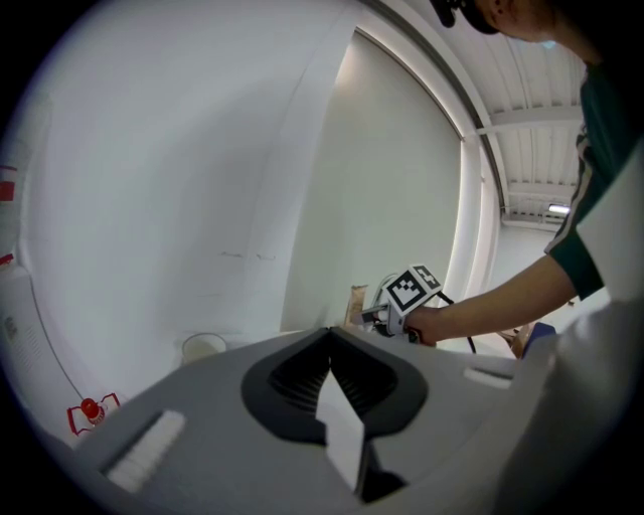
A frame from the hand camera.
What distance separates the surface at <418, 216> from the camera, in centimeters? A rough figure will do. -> 81
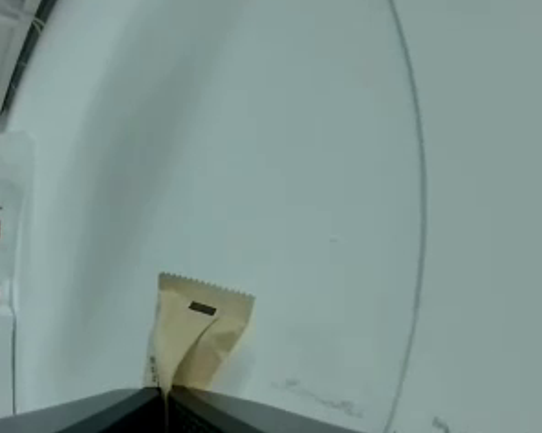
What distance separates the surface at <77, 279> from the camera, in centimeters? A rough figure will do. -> 29
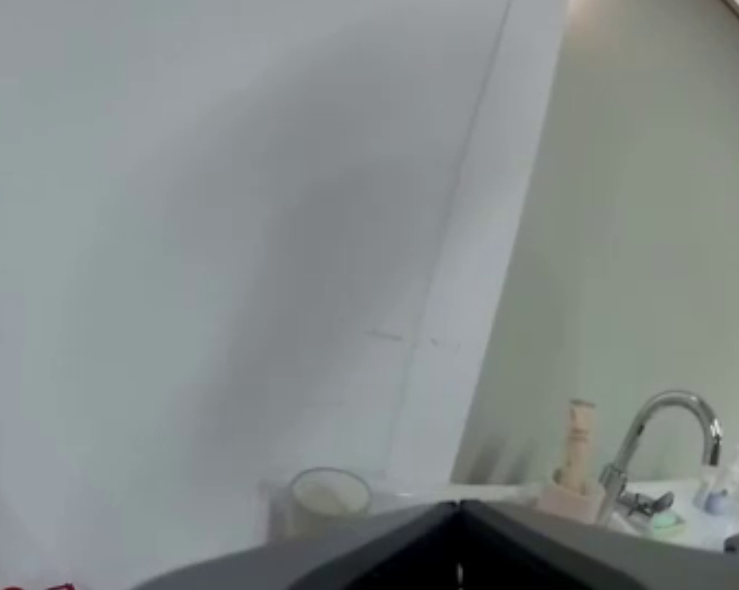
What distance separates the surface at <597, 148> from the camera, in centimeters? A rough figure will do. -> 57
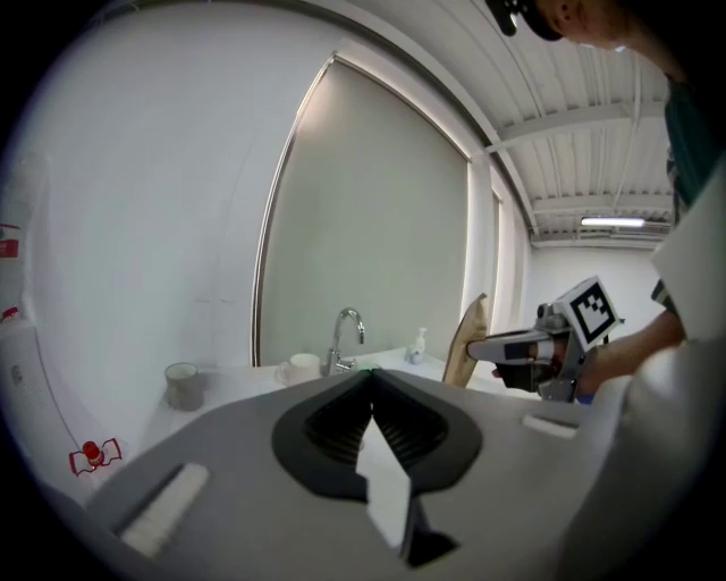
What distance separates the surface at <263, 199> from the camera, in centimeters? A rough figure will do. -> 42
